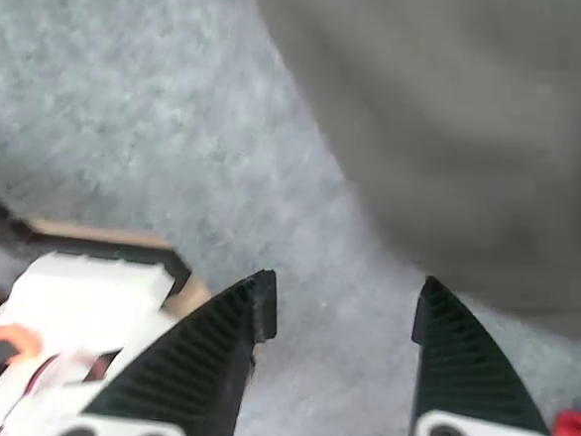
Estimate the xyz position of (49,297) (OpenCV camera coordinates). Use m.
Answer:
(-0.094, 0.031, 0.180)

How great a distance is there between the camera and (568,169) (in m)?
0.133

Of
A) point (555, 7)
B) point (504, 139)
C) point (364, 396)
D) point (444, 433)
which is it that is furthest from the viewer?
point (364, 396)

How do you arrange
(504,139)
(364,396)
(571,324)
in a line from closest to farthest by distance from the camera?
(504,139), (571,324), (364,396)

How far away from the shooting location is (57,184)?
170mm

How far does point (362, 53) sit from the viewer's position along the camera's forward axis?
126 millimetres

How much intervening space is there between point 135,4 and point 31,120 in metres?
0.059

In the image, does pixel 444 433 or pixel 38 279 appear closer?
pixel 444 433

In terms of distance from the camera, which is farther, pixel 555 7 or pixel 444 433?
pixel 555 7

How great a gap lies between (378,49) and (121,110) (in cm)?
8.4

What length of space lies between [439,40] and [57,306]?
169 millimetres

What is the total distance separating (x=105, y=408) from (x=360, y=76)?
104mm

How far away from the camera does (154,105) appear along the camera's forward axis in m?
0.146

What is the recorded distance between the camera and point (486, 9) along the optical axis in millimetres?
114

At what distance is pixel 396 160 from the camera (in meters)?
0.141

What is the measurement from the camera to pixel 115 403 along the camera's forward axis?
0.083 metres

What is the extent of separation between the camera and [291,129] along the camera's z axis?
14.2 centimetres

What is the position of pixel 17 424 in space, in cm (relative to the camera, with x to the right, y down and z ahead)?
(-9.8, 7.4, 16.4)

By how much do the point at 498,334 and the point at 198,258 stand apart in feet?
0.397

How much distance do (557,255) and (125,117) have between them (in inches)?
6.00

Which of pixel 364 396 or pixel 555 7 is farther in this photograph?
pixel 364 396

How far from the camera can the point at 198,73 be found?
0.451 ft

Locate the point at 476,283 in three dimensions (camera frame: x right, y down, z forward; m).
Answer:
(0.068, 0.024, 0.162)
